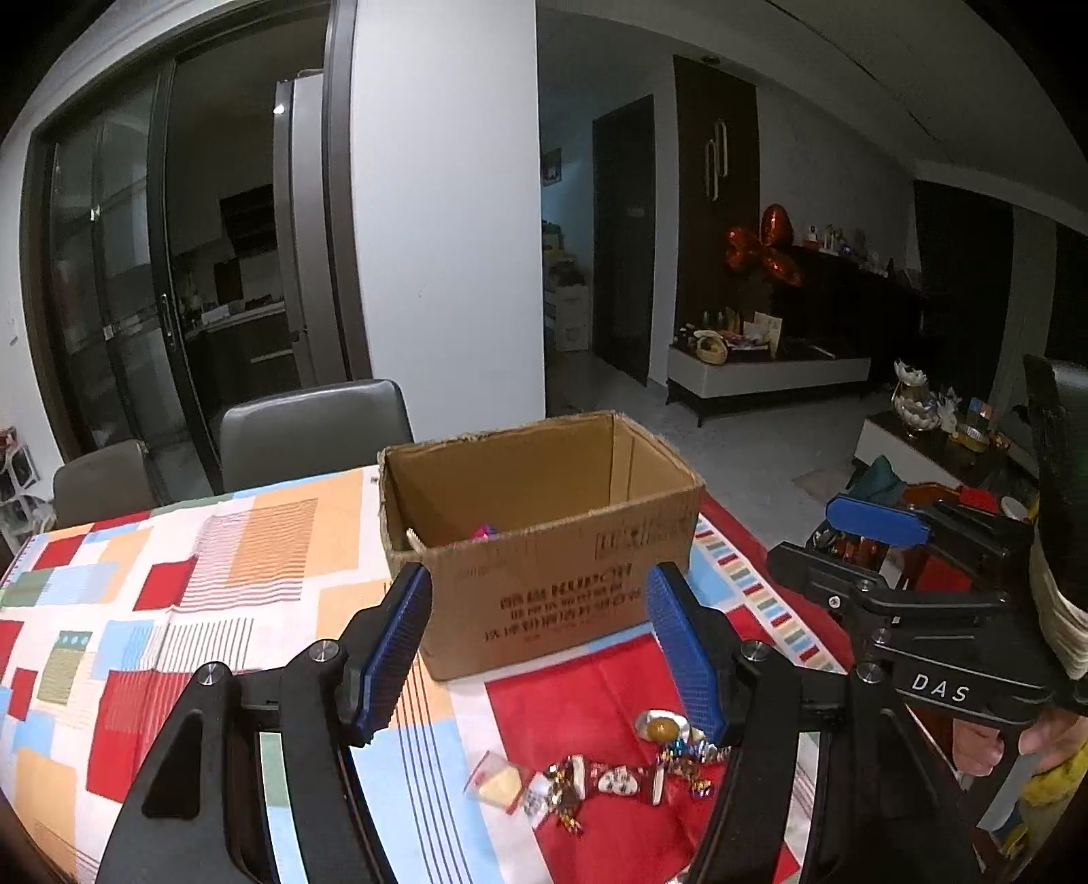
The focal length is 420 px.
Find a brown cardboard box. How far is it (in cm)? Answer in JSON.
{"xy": [515, 593], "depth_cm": 27.8}
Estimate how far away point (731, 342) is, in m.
2.177
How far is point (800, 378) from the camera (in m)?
2.388
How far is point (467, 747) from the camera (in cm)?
26.1
